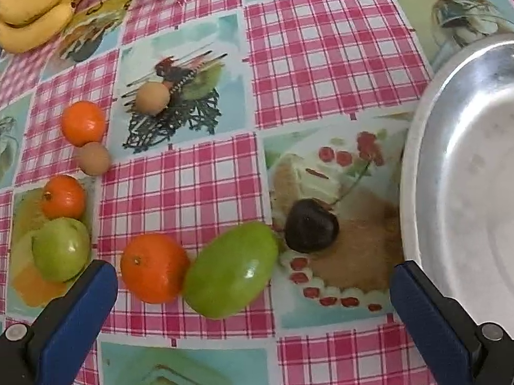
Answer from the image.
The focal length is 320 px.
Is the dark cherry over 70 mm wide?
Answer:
No.
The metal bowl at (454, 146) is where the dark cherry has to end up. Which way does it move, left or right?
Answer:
Right.
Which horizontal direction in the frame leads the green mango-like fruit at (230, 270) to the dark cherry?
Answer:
Right.
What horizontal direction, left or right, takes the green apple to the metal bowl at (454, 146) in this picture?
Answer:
Right.
